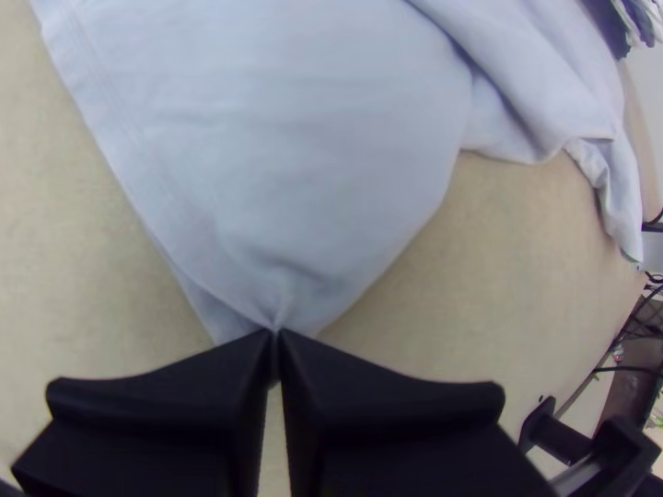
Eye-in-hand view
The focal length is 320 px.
Input: For this image, determine the depth of the spot at (x=337, y=326).
Output: 13.7 cm
Input: Along the viewing direction, how far away is the spot at (x=376, y=139)?
Output: 13.1 cm
Input: What is the depth value of the spot at (x=168, y=288)?
Output: 11.2 cm
Input: From the spot at (x=337, y=326), how far is the spot at (x=336, y=155)?
Output: 7.3 cm
Input: How far away does the spot at (x=336, y=155) sit from the point where this was shot?
Output: 12.6 cm
Input: Where along the depth axis is the spot at (x=370, y=183), counting from the camera?
Output: 13.2 cm
Input: Give the depth of the spot at (x=452, y=51) relative to the camera.
Output: 14.0 cm
